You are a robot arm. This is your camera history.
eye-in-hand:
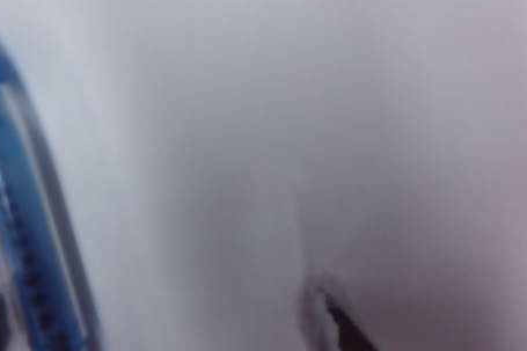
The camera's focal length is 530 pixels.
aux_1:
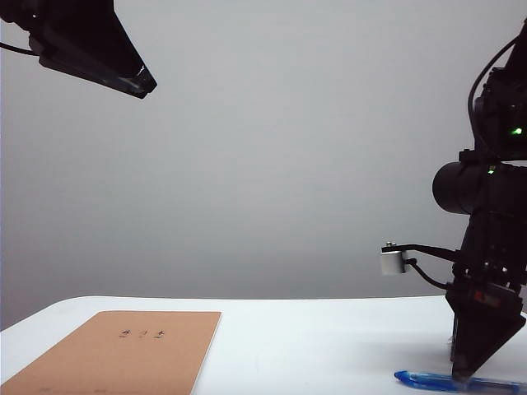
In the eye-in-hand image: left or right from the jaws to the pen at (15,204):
left
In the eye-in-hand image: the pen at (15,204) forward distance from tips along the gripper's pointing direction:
7 mm
